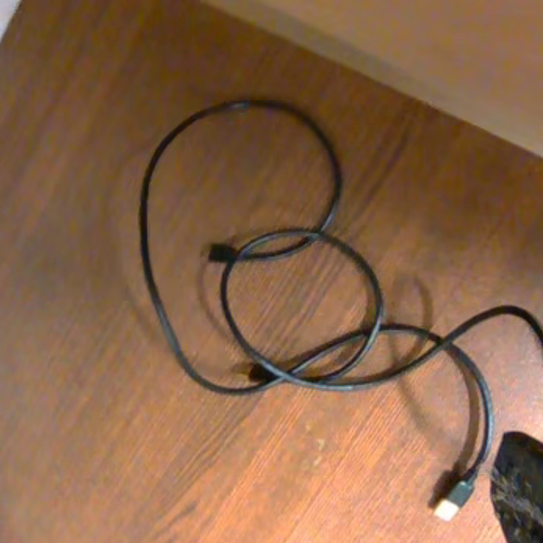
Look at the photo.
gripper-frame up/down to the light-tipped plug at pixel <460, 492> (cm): 21.9 down
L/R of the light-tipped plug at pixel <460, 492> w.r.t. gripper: right
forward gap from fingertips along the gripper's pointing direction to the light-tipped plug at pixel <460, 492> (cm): 19.7
